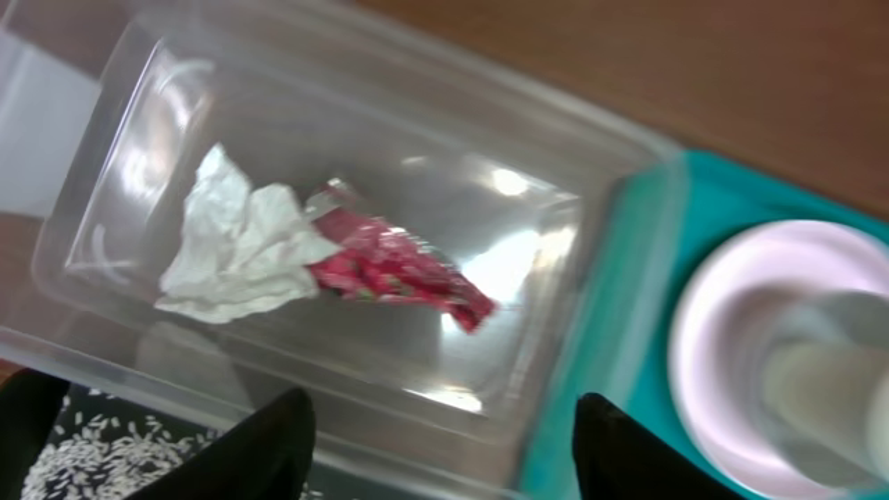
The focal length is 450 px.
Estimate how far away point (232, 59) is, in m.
0.287
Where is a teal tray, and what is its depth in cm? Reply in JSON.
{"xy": [739, 199], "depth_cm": 31.9}
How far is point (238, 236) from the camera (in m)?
0.257
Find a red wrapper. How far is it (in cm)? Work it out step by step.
Pixel: (386, 270)
Edges: (368, 299), (414, 236)
Size in pixels = √((414 - 368)² + (299 - 236)²) = 78 px
True size ≈ 4.6 cm
Distance from the camera = focal length × true size / size in pixels = 450 × 4.6 / 78 = 26.5 cm
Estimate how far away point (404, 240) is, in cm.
26.4
